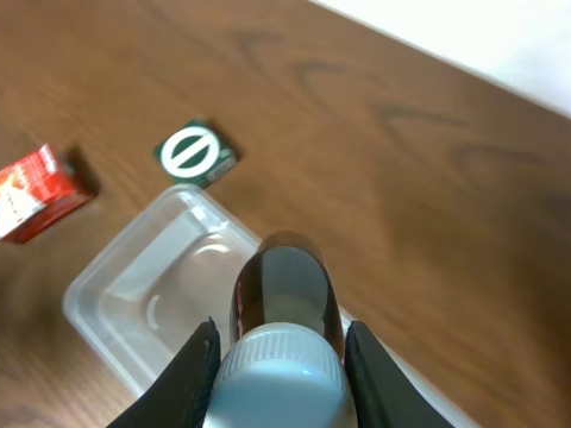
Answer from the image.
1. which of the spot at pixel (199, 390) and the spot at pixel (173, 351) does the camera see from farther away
the spot at pixel (173, 351)
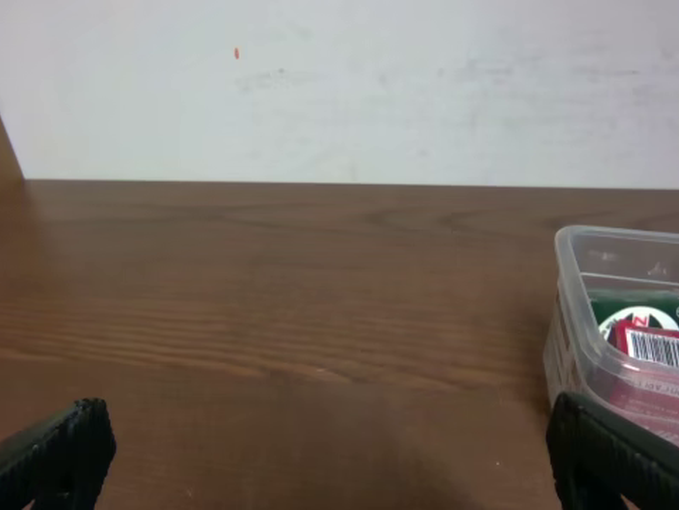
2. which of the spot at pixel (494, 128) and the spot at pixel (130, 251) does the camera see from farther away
the spot at pixel (494, 128)
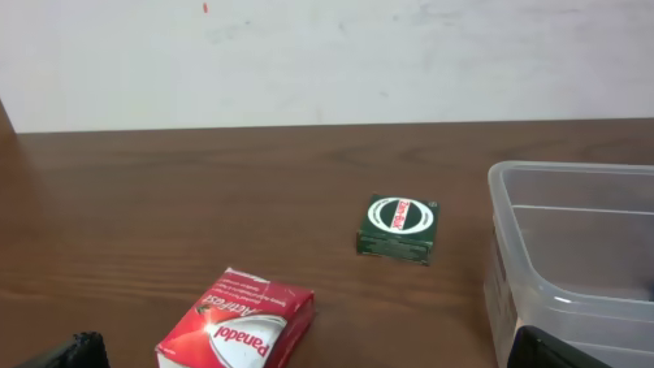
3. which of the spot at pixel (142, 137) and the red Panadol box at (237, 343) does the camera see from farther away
the spot at pixel (142, 137)
